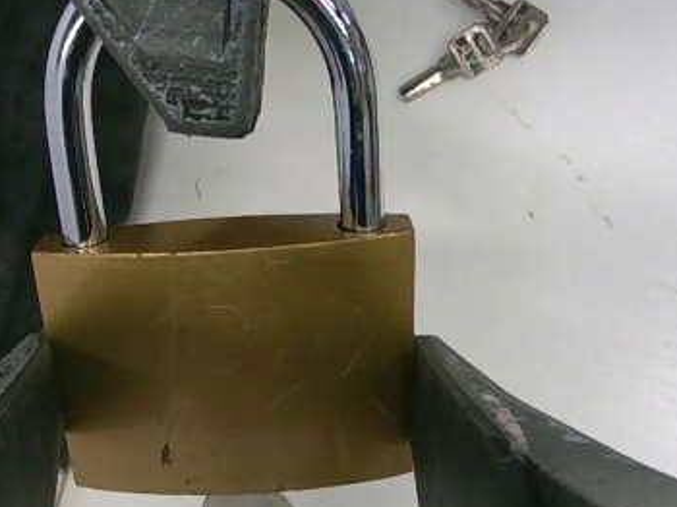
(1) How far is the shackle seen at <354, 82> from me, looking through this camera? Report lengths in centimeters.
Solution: 12.4
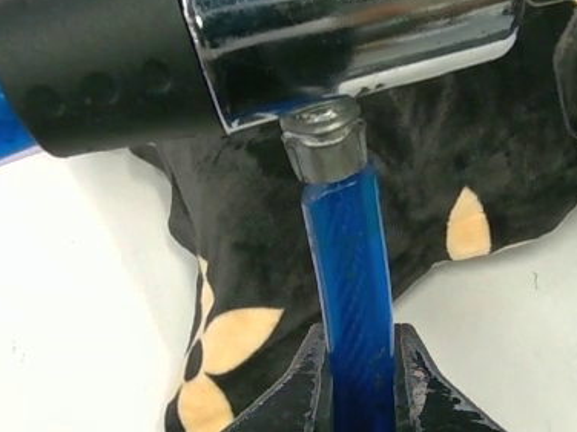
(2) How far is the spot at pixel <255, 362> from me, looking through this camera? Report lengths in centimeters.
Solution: 42.2
